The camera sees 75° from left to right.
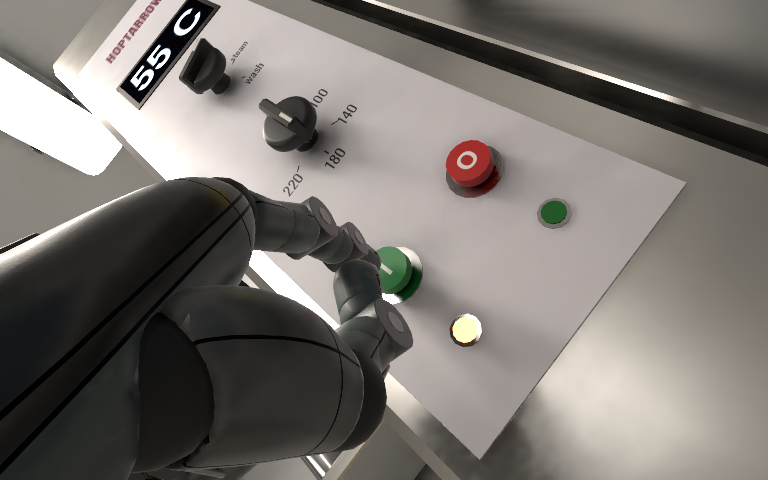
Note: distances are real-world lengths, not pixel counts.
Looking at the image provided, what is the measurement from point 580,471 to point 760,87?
182mm

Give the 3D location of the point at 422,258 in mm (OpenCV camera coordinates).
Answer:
(20, 10, 264)

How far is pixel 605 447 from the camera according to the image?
0.197 metres

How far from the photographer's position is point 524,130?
0.265 m

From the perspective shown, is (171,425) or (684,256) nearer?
(171,425)

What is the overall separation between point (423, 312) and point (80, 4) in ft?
4.279

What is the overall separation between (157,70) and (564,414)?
442 mm

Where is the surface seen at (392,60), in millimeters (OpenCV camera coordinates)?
(6, -118, 329)

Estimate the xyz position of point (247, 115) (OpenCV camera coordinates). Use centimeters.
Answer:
(-10.2, -9.3, 37.7)

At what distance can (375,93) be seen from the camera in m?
0.325

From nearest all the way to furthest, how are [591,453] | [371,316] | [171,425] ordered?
[171,425] < [371,316] < [591,453]

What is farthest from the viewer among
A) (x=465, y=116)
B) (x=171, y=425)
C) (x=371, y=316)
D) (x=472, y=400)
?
(x=465, y=116)

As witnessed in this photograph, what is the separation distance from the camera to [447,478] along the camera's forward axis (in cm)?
22.4

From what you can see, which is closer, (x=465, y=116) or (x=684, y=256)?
(x=684, y=256)

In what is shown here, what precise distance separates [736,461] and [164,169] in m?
0.398

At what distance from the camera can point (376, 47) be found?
0.343m

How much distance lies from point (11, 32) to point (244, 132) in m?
1.096

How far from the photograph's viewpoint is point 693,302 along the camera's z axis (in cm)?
20.2

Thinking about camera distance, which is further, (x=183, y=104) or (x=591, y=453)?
(x=183, y=104)

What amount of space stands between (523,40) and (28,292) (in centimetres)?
28.2

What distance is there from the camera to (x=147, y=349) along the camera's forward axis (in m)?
0.080

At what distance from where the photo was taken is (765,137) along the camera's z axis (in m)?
0.217

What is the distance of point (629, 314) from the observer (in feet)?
0.691
